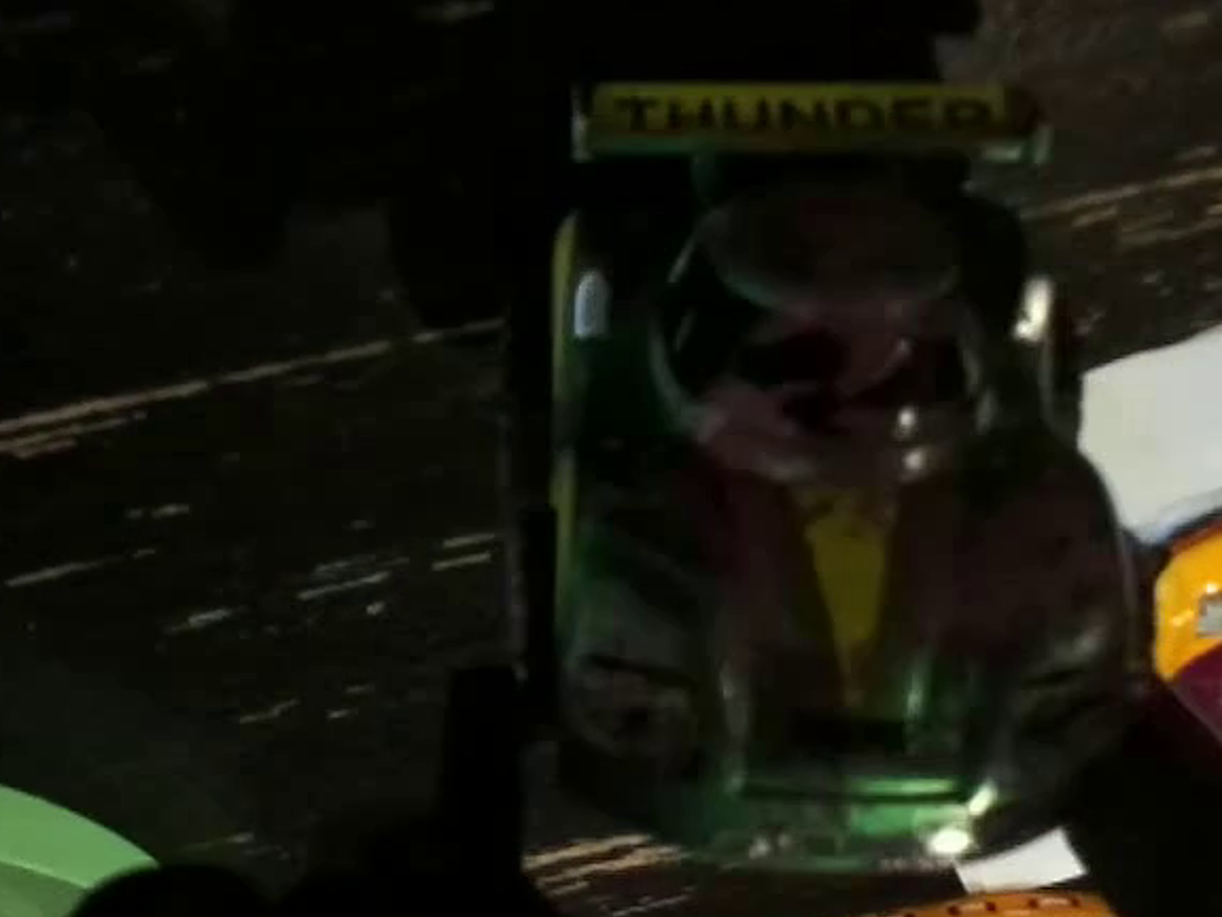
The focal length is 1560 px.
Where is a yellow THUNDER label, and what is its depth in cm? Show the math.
Pixel: (648, 115)
Edges: (582, 118), (1038, 121)
Size in pixels = √((1038 − 582)² + (121 − 118)²) = 456 px
True size ≈ 4.3 cm
Depth = focal length × true size / size in pixels = 1560 × 4.3 / 456 = 14.7 cm
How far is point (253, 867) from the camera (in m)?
0.296
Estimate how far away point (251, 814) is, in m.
0.282
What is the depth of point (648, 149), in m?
0.147
